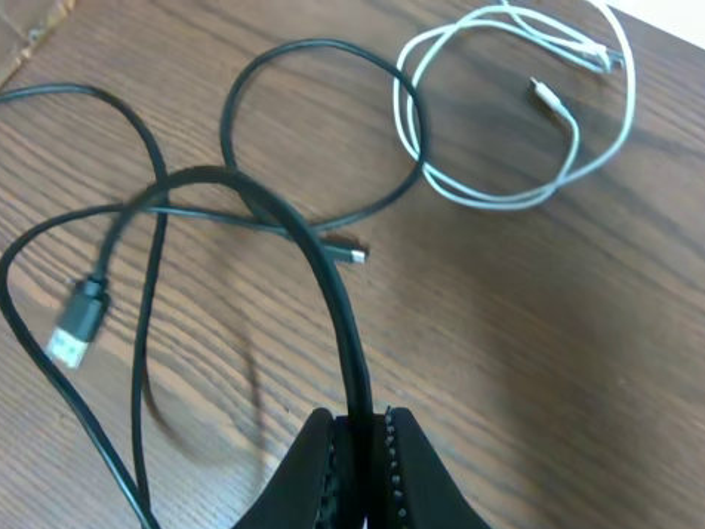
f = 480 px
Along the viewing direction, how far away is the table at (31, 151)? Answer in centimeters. 30.7 centimeters from the camera.
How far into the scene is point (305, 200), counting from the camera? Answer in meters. Around 0.290 meters.
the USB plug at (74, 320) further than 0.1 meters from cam Yes
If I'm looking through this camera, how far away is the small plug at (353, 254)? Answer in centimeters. It's roughly 27.7 centimeters from the lens.
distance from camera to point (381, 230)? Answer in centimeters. It's about 28.3 centimeters away.
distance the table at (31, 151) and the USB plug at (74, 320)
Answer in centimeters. 11.8 centimeters
